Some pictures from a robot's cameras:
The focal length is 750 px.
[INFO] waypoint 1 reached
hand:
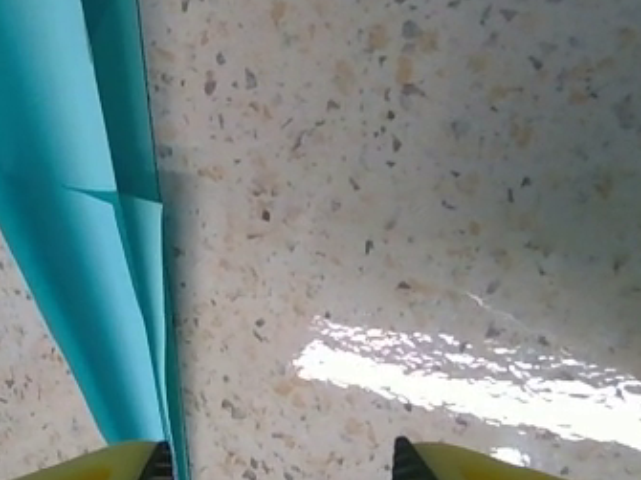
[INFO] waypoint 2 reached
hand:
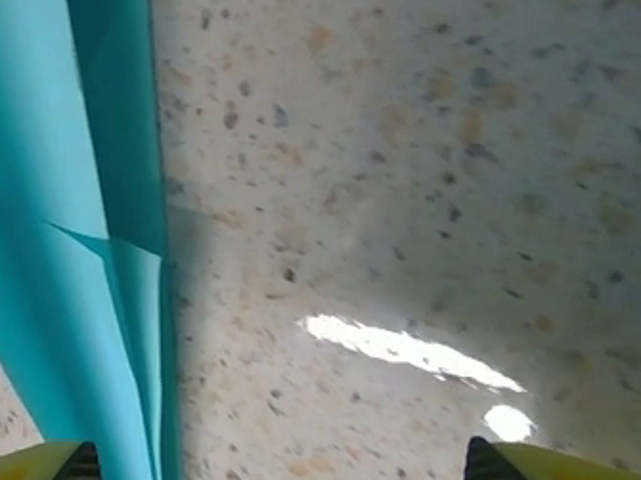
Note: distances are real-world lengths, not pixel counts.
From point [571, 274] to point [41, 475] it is 2.7 inches.
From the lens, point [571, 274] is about 3.9 inches away.
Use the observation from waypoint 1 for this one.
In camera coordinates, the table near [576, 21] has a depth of 4.2 inches.
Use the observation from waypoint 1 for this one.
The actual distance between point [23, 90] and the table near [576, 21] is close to 4.4 inches.
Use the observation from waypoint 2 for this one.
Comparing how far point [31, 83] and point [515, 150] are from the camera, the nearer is point [515, 150].
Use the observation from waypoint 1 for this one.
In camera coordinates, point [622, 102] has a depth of 4.2 inches.
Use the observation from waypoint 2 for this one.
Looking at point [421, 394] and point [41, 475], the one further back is point [421, 394].
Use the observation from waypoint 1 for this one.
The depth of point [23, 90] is 6.2 inches.
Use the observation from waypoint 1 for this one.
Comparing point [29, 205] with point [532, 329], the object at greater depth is point [29, 205].
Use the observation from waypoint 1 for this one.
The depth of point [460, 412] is 5.2 inches.
